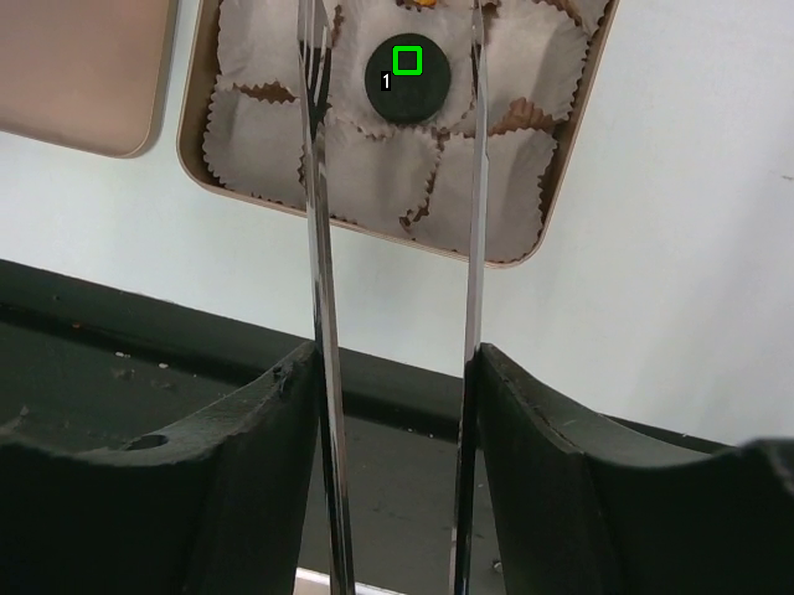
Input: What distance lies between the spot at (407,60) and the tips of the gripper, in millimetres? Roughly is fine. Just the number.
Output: 178
